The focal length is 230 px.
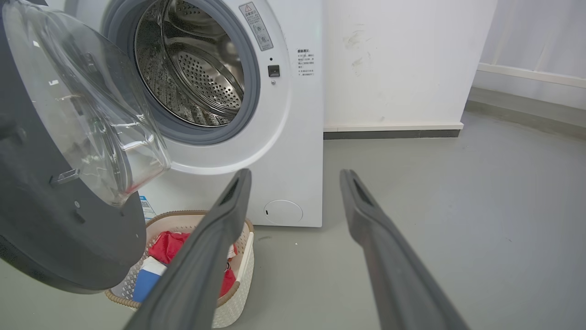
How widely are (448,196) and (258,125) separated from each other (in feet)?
2.331

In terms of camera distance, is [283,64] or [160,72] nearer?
[283,64]

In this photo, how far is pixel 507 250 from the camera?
598 millimetres

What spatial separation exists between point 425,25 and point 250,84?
802 mm

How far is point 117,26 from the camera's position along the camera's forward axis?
1.426 ft

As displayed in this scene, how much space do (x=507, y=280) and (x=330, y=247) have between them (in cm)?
44.5

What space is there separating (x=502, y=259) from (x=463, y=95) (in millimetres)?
720

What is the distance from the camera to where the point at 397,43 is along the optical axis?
0.895 meters

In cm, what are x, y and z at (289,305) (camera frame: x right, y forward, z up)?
(-0.2, 53.5, -34.2)

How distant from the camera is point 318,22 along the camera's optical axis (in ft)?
1.228

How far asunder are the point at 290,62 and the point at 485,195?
2.697 ft

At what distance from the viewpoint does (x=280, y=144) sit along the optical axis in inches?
20.52

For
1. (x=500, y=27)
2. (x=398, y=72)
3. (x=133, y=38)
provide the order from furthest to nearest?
(x=500, y=27)
(x=398, y=72)
(x=133, y=38)

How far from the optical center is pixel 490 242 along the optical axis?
62.2 cm

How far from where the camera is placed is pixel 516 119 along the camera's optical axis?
119.1cm

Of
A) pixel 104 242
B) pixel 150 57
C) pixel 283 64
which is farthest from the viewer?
pixel 150 57

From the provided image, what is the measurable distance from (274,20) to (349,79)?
2.204 feet

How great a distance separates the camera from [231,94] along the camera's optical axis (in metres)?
0.869

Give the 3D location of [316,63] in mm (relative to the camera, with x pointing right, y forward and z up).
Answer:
(47, 413, 180)

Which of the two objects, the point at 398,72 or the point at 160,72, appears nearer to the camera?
the point at 160,72

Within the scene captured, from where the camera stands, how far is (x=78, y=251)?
18.9 cm

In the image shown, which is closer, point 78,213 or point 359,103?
point 78,213

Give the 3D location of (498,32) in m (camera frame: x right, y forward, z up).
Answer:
(1.145, 1.181, 0.714)
